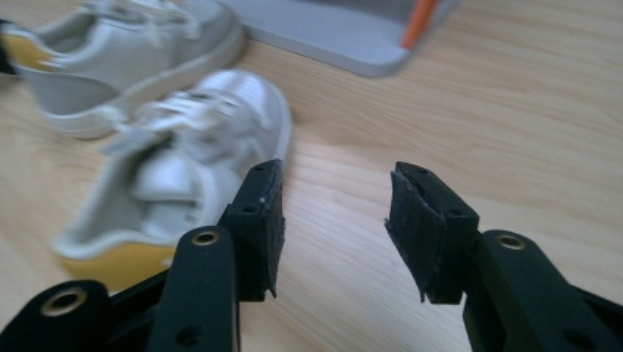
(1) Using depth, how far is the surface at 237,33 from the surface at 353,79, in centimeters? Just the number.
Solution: 10.5
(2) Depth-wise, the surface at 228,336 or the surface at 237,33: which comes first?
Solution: surface at 228,336
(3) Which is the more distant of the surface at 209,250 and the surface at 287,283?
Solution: surface at 287,283
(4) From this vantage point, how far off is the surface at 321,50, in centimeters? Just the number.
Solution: 25.7
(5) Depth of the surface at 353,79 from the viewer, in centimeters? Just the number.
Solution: 24.4
